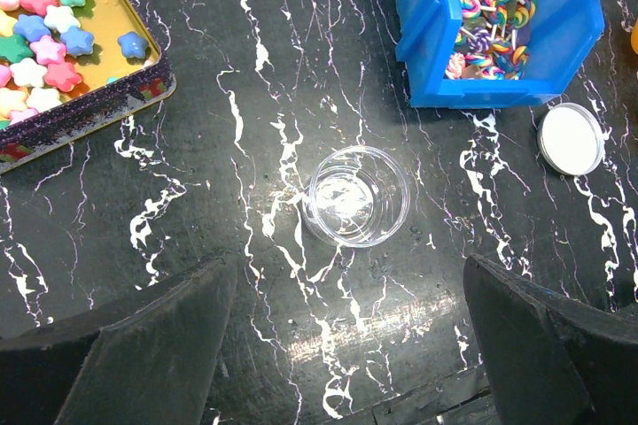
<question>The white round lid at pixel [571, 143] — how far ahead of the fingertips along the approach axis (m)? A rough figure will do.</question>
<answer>0.26 meters</answer>
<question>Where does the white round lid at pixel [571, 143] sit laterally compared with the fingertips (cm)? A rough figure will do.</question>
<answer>right by 25 centimeters</answer>
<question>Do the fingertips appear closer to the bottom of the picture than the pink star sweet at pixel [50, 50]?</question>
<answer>yes</answer>
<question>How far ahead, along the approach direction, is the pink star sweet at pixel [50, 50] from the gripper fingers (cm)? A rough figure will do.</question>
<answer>21 centimeters</answer>
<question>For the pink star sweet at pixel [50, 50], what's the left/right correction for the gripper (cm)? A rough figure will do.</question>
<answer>left by 24 centimeters</answer>
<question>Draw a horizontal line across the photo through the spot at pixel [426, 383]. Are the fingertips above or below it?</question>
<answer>above</answer>
